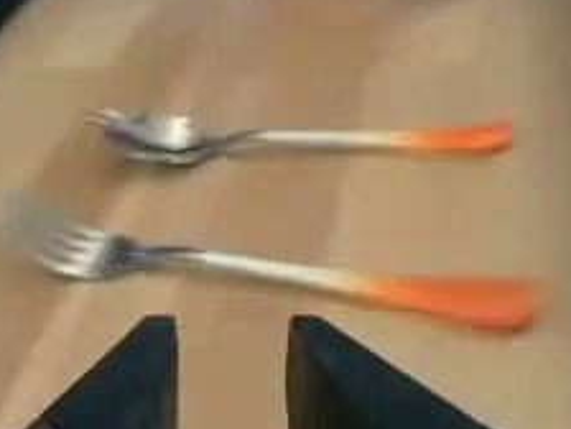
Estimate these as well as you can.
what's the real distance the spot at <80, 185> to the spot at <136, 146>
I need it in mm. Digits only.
30
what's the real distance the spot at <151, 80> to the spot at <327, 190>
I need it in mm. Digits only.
133
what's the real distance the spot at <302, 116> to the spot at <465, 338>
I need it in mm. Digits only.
138
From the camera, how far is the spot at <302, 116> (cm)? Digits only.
36.0
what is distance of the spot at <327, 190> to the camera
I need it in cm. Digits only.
31.9
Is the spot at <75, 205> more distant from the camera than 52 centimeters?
no
